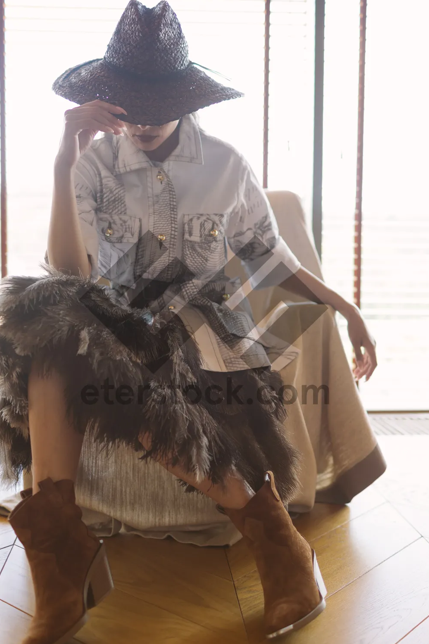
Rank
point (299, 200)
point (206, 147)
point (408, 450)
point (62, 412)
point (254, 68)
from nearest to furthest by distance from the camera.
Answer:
point (62, 412) < point (206, 147) < point (299, 200) < point (408, 450) < point (254, 68)

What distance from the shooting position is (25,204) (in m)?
2.18

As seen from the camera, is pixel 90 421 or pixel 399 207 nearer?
pixel 90 421

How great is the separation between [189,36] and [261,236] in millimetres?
1349

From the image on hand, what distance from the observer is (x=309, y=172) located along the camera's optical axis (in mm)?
2311

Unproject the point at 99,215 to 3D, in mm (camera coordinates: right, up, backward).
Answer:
(-240, 222, -1111)

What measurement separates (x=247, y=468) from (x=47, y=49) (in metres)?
1.93

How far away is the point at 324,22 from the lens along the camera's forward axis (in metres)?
2.20

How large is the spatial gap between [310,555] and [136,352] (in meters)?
0.44

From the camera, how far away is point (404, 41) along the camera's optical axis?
2248 mm

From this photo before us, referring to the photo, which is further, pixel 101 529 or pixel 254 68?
pixel 254 68

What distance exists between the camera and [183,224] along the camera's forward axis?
112cm

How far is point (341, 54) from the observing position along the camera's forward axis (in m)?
2.24

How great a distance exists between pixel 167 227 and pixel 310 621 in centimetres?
75

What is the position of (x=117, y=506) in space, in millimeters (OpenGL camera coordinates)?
(-208, -395, -1160)

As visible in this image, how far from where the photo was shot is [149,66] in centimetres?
100

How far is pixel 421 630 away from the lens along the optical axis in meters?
0.85

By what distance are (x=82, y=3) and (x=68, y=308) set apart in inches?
70.8

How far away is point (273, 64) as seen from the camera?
2.23 metres

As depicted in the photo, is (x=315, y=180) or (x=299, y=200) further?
(x=315, y=180)

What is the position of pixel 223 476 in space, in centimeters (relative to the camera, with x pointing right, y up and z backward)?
(1, -25, -88)

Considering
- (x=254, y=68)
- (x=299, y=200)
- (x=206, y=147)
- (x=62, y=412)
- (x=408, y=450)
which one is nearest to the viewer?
(x=62, y=412)

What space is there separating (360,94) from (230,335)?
168cm
